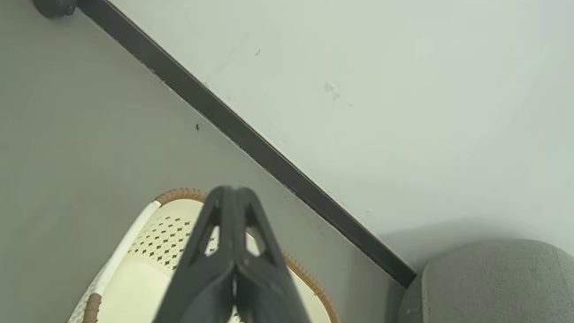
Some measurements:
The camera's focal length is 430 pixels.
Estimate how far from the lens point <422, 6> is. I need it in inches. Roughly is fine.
~24 in

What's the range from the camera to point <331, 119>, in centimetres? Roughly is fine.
~73 cm

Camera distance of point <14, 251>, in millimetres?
~432 mm

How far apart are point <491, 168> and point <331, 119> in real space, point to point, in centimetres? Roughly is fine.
~27 cm

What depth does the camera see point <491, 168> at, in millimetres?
~731 mm

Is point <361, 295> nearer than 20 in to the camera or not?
no

